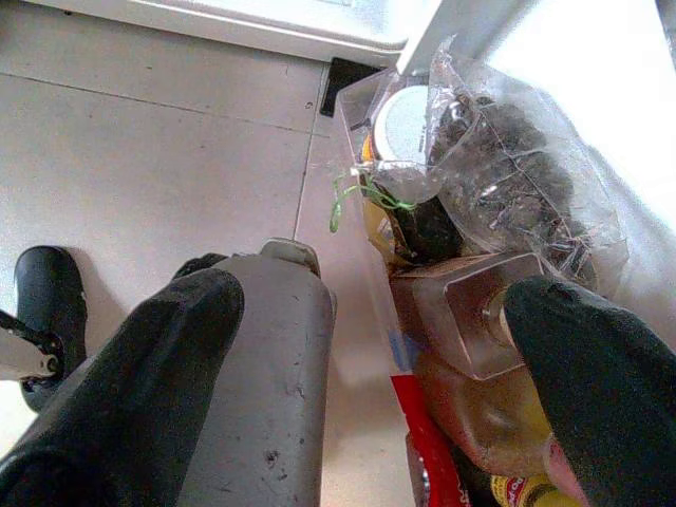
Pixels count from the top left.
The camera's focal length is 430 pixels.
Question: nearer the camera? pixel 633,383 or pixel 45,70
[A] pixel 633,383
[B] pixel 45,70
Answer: A

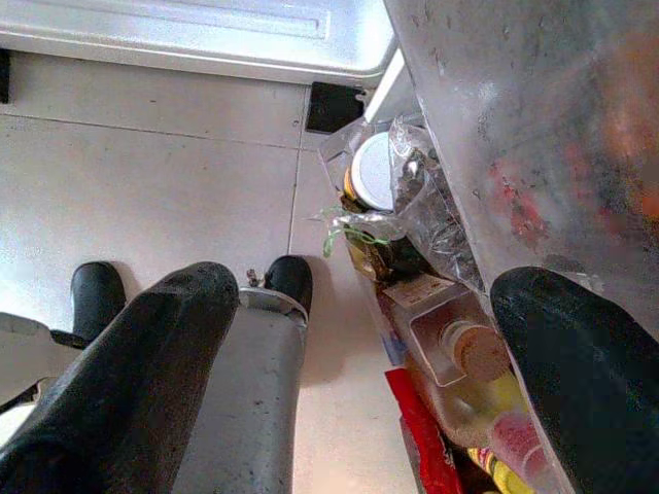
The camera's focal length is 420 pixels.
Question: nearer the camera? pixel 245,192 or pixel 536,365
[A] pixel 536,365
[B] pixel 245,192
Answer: A

